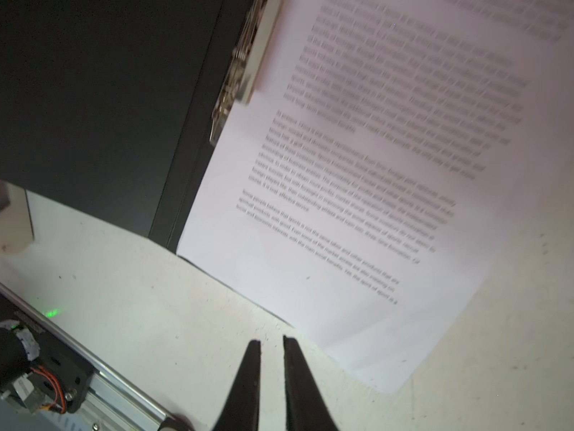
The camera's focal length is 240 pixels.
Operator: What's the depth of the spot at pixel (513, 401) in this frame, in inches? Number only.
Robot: 7.7
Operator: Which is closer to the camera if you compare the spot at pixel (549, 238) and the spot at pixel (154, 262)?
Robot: spot at pixel (549, 238)
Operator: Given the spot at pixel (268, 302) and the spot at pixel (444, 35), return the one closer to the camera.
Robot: spot at pixel (444, 35)
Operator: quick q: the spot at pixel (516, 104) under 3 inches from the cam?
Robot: No.
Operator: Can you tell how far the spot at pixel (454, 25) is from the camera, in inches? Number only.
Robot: 6.2
